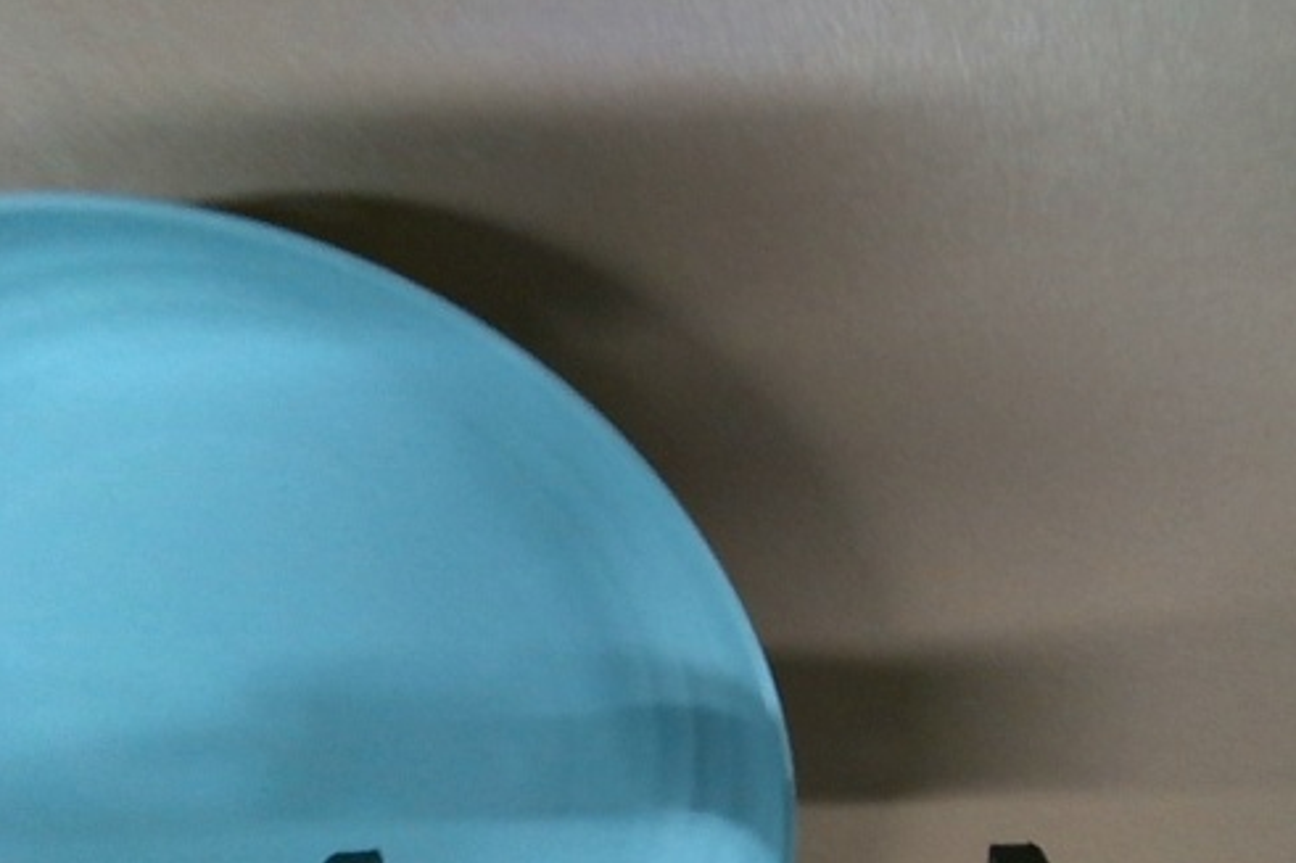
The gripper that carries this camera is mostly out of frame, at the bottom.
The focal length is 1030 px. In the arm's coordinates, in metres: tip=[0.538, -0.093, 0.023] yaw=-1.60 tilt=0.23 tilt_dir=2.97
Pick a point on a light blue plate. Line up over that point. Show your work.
Light blue plate: at (252, 645)
Spot straight below the gripper: (700, 789)
Gap right in the image ~ -0.080 m
Gap up in the image ~ 0.025 m
Image right, in the arm's axes = (cos(yaw), sin(yaw)) = (cos(-1.60), sin(-1.60)) = (-0.029, -1.000)
Image up, in the arm's axes = (-sin(yaw), cos(yaw)) = (1.000, -0.029)
Move = gap right * image right + gap up * image up = -0.080 * (-0.029, -1.000) + 0.025 * (1.000, -0.029) = (0.027, 0.079) m
Goal = tip + move = (0.538, -0.093) + (0.027, 0.079) = (0.565, -0.014) m
Length of the move = sqrt(0.027**2 + 0.079**2) = 0.083 m
Lined up already (within 0.02 m)? 0.083 >= 0.02, so no
